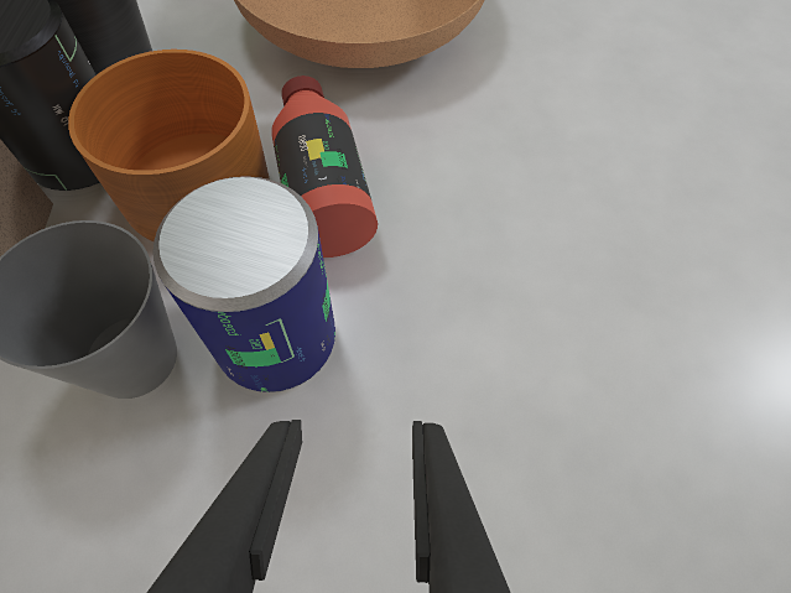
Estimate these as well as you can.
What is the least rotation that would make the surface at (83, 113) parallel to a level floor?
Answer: 90°.
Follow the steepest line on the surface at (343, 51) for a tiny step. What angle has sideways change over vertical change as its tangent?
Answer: 9°.
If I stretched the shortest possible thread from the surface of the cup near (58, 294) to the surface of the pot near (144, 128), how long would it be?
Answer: 4 cm.
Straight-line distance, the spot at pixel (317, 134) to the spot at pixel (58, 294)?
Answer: 18 cm.
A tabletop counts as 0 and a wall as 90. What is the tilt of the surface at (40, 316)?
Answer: 80°.
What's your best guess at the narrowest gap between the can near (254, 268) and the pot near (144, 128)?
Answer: 5 cm.
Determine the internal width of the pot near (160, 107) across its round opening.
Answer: 10 cm.
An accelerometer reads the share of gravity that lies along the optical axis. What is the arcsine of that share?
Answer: 61°.
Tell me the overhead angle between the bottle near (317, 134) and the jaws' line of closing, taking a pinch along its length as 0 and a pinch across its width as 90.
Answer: 75°.
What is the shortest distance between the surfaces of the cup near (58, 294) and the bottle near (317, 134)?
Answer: 8 cm.
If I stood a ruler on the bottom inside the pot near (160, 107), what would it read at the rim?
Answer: 7 cm.
